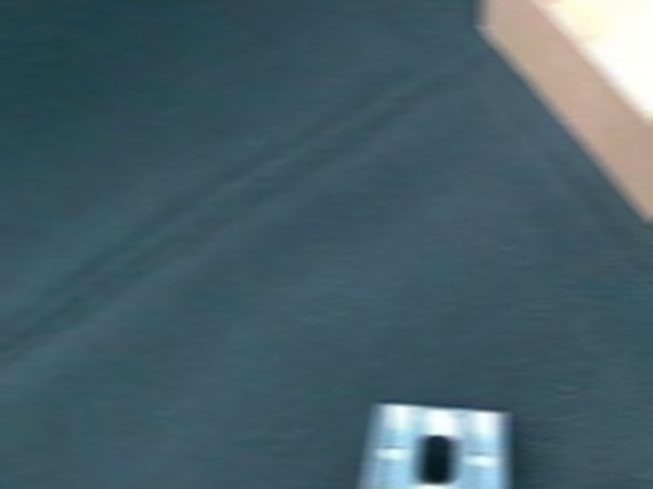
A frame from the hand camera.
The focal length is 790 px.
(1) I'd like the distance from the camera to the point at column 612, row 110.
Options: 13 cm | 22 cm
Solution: 22 cm
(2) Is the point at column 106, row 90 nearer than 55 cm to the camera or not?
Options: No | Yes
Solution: Yes
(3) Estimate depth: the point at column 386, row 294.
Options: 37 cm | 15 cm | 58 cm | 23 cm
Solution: 23 cm
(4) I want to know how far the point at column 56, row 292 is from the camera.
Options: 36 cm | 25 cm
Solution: 25 cm
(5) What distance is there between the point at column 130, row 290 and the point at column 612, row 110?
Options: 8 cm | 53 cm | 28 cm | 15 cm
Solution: 15 cm
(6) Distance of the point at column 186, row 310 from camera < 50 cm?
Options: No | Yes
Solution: Yes
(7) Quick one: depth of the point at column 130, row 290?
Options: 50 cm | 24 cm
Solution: 24 cm
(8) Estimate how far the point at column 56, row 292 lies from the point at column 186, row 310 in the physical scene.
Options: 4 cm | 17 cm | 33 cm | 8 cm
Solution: 4 cm
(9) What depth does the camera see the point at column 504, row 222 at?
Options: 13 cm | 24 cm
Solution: 24 cm
